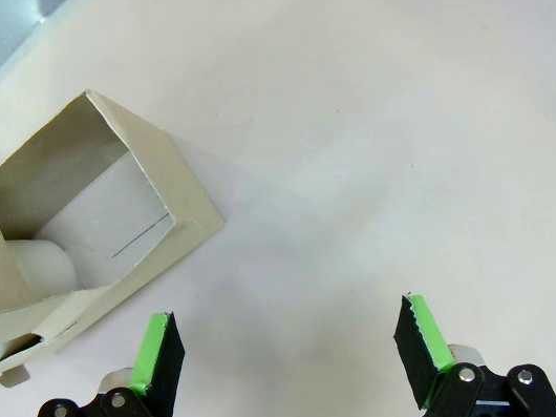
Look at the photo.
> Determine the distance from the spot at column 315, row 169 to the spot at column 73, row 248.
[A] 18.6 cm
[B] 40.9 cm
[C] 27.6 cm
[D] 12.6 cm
A
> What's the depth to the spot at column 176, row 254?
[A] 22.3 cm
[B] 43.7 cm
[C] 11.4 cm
A
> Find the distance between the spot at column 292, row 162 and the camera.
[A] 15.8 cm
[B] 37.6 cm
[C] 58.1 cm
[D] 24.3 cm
D
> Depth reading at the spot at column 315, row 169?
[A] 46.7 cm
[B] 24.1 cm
B
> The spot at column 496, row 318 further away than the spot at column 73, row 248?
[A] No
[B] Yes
A
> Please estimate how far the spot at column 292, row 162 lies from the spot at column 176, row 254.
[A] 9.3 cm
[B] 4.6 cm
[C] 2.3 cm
A
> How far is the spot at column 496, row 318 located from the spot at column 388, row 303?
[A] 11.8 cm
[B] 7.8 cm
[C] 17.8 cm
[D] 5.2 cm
B
